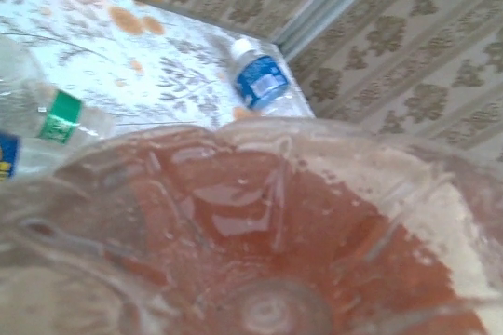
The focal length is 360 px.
What would you say the width of the bottle at (261, 82) is in inches? -> approx. 2.4 in
How long is the bottle at (261, 82) at its longest point in inches? -> approx. 3.9 in
How far apart are the white cap at (242, 46) and the bottle at (261, 82) in real space, point to point in inches? -> approx. 2.5 in
How far does the bottle at (261, 82) lie from the point of view of this shot in inches? -> approx. 18.8 in
